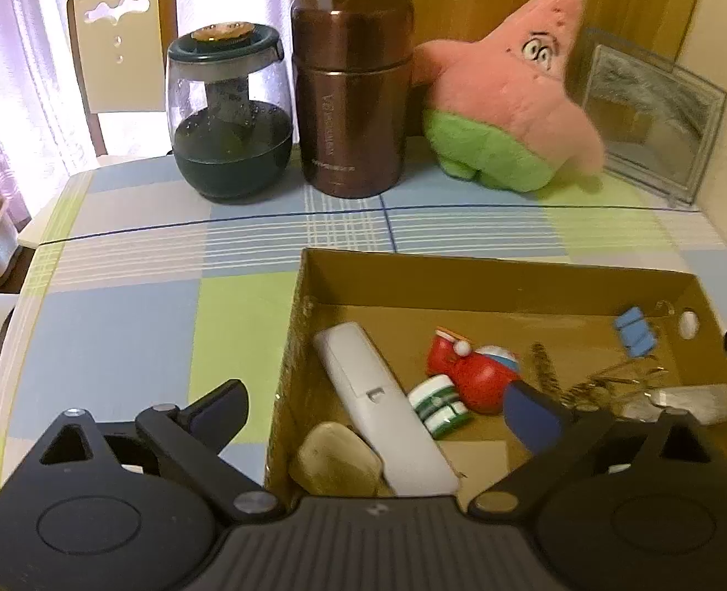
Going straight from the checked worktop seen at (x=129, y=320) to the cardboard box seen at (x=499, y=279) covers 0.298 metres.
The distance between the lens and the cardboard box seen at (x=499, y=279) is 0.292 metres.
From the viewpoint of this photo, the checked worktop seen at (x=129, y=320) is 0.305 metres away.
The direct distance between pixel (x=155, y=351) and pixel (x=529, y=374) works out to 0.287 metres.
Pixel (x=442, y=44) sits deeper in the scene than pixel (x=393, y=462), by 0.122 metres.
